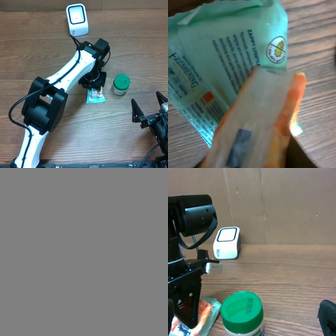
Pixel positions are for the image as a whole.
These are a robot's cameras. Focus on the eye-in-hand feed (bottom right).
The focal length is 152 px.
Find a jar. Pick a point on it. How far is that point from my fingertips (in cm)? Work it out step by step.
Where the fingertips would meet: pixel (246, 307), depth ≈ 9.5 cm
Jar: pixel (243, 312), depth ≈ 22.3 cm
Forward = object depth - fingertip depth = 22.3 - 9.5 = 12.8 cm
Right of the fingertips ≈ -0.4 cm
Down from the fingertips ≈ 5.6 cm
Total distance = √(forward² + right² + down²) = √(12.8² + (-0.4)² + 5.6²) = 14.0 cm
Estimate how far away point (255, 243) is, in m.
0.671
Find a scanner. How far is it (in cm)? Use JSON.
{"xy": [226, 242], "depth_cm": 55.1}
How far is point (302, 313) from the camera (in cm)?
30.6
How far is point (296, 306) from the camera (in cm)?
32.4
